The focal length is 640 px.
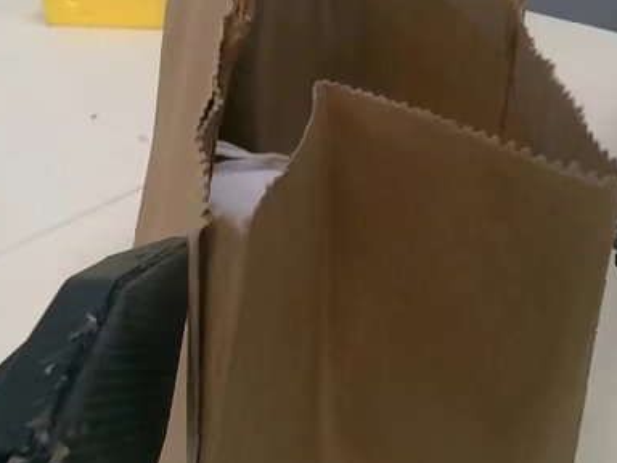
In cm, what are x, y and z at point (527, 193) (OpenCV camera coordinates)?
(3.2, -0.6, 9.1)

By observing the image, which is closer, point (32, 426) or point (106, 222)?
point (32, 426)

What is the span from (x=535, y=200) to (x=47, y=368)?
0.219 feet

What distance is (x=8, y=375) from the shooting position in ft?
0.216

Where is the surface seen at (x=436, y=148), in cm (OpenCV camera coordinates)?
(2.0, -1.3, 9.8)

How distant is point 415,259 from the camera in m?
0.118

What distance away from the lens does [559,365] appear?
10.0cm

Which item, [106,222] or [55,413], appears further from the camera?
[106,222]

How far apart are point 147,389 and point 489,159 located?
56 millimetres

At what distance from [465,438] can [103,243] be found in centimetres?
22.2

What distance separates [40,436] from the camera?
0.198 feet

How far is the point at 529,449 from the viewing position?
10.9 cm

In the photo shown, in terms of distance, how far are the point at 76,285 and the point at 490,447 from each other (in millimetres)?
81

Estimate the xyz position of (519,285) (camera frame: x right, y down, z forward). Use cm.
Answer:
(3.4, 0.9, 10.1)

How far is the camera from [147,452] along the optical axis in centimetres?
7.9

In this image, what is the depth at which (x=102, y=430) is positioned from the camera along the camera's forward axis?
67mm

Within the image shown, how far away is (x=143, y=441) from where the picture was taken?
0.078m

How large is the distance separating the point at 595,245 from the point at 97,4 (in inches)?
20.96

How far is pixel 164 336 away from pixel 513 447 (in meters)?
0.066

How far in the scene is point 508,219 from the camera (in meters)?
0.097
